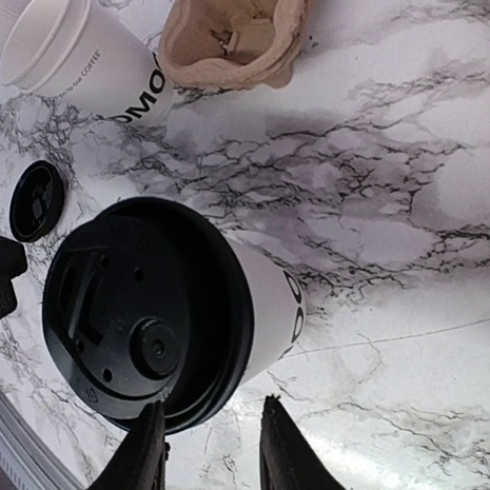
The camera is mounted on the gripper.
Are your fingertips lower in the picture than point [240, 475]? Nope.
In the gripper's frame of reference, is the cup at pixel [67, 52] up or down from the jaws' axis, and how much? Move the gripper 10.4 centimetres up.
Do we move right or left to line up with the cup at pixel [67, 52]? Left.
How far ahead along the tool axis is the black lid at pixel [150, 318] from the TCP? Roughly 2.7 centimetres ahead of the tips.
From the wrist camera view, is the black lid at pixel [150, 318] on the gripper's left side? yep
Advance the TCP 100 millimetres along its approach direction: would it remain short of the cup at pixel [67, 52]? yep
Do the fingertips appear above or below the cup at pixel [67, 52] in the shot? In the shot, the fingertips are below the cup at pixel [67, 52].
